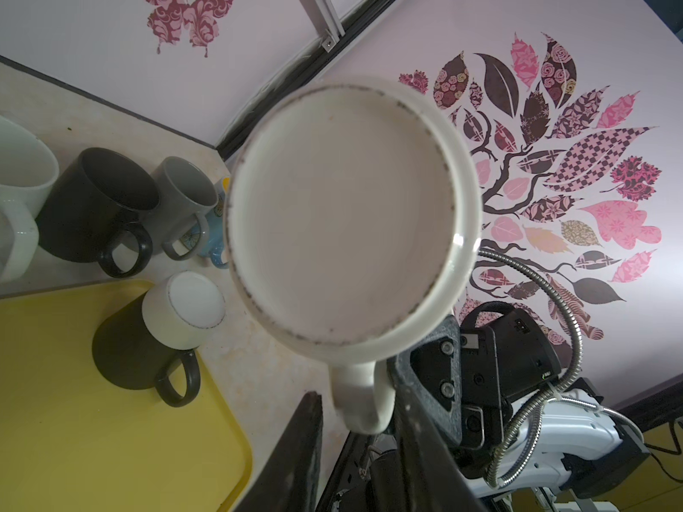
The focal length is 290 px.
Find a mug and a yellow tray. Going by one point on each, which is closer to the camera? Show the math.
Mug: at (148, 340), depth ≈ 27.5 cm
Yellow tray: at (54, 440), depth ≈ 23.3 cm
Depths: 23.3 < 27.5
Closer to the camera: yellow tray
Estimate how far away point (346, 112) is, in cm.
8.1
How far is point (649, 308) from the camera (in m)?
0.595
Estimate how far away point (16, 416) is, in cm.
22.4
